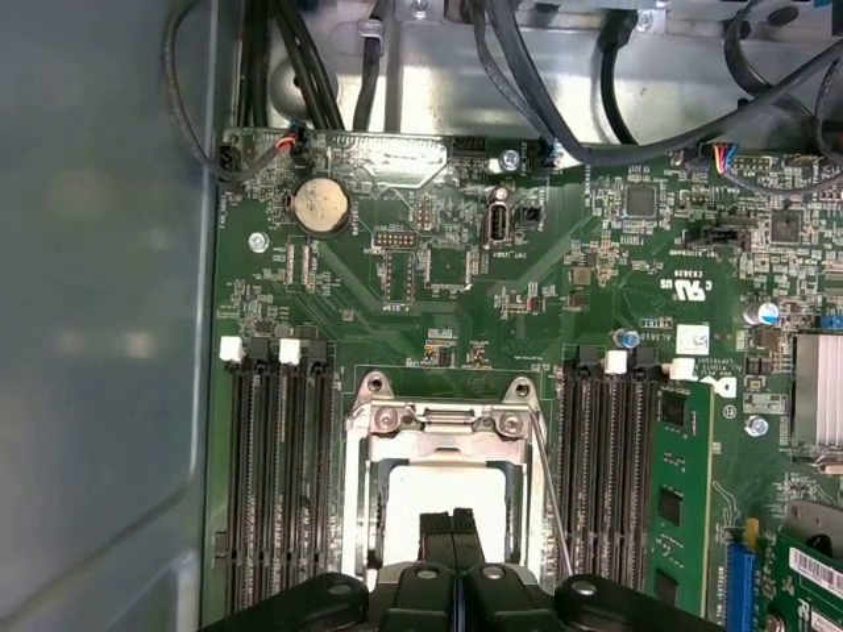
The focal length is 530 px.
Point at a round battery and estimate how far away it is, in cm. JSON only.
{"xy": [316, 206], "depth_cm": 19.3}
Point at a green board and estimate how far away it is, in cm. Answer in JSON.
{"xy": [435, 277], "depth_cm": 19.9}
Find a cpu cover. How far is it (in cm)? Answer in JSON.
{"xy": [435, 449], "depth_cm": 19.1}
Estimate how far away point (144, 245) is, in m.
0.150
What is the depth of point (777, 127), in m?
0.215
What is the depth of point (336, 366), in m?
0.198
